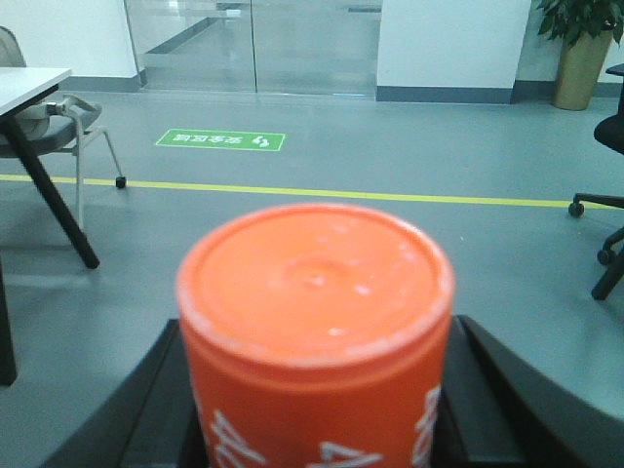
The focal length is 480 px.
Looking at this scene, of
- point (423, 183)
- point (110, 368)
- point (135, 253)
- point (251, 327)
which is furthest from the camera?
point (423, 183)

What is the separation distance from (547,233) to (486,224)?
0.25m

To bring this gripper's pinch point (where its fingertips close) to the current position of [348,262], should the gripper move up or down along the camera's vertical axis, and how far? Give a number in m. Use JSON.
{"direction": "up", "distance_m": 0.022}

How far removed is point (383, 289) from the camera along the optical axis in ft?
0.26

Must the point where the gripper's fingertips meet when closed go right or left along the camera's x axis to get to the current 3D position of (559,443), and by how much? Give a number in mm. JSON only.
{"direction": "right", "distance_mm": 38}

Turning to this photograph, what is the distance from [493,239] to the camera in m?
2.08

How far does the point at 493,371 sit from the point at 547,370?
5.016 feet

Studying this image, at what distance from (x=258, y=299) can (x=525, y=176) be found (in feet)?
9.22

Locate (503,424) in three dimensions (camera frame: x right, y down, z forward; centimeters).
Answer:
(3.6, 4.0, 9.4)

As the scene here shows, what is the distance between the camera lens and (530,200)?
2403mm

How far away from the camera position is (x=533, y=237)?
2.08m

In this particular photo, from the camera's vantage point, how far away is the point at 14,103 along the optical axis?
1393 millimetres

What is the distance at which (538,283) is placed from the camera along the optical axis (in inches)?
70.79

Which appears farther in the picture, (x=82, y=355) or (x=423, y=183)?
(x=423, y=183)

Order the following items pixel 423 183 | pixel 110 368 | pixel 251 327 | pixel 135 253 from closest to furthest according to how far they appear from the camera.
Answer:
pixel 251 327
pixel 110 368
pixel 135 253
pixel 423 183

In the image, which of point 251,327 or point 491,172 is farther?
point 491,172

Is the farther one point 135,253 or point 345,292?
point 135,253

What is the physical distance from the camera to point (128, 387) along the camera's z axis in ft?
0.30

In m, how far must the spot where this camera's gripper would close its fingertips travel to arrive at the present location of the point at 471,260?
1.93

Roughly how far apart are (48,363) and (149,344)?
28.3cm

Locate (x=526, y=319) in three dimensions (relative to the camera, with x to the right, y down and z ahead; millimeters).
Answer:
(714, 338, 1631)

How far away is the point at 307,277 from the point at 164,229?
2.14 metres

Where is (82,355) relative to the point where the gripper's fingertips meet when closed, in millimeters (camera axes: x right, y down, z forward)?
(-695, 383, 1348)

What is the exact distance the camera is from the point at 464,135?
317.0 cm

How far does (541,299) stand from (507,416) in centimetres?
182.0

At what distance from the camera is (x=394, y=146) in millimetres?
2998

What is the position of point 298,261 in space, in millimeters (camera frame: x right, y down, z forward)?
(-3, 8, 86)
